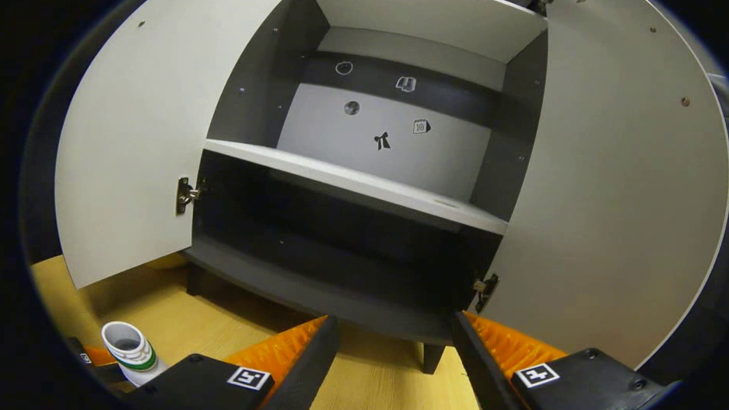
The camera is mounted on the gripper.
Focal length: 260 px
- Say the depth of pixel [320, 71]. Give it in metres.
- Pixel [320, 71] sits about 0.52 m away.
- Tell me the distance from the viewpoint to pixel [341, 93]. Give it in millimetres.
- It's about 517 mm away.
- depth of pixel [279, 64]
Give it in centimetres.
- Looks like 42 cm.
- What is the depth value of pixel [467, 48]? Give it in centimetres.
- Depth: 45 cm.
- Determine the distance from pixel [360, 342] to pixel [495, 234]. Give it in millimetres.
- It's about 335 mm.
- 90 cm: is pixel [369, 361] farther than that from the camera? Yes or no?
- no
